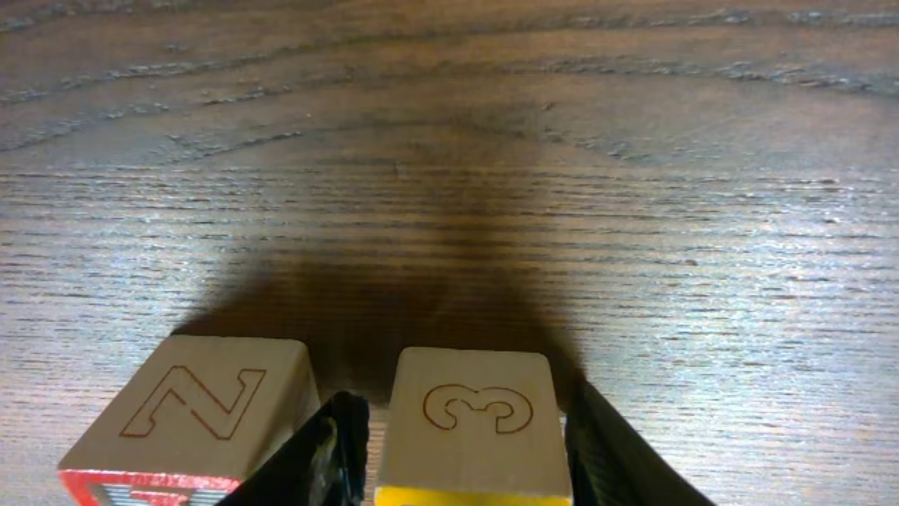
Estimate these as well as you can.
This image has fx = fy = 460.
Input: Figure out the distance from the fingertips to the block seen at (x=472, y=440). (in cm)
Output: 2
